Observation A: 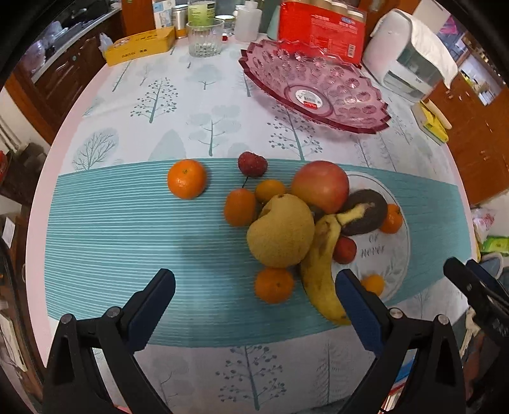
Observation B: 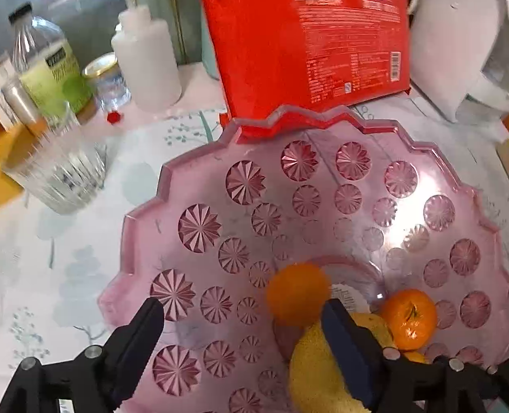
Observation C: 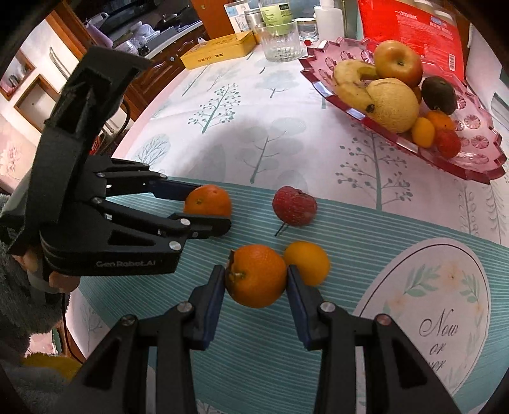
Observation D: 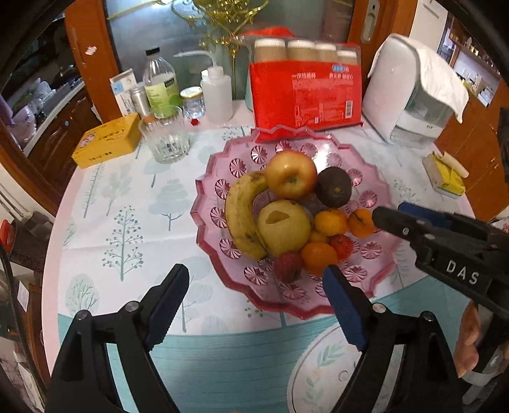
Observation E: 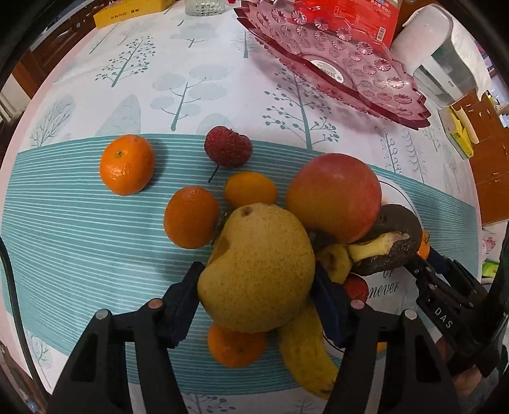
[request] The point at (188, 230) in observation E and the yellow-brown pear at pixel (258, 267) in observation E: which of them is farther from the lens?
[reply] the point at (188, 230) in observation E
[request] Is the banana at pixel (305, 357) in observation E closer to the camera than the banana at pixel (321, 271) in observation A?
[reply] yes
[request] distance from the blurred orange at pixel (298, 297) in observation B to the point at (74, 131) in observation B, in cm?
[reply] 21.7 centimetres
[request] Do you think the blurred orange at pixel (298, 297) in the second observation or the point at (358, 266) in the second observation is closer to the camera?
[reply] the blurred orange at pixel (298, 297) in the second observation
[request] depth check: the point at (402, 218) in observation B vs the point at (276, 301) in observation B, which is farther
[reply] the point at (402, 218) in observation B
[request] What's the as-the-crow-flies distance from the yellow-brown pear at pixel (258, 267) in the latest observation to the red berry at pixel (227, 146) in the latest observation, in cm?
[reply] 8.7 centimetres
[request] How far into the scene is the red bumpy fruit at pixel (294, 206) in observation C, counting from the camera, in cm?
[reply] 14.4 centimetres
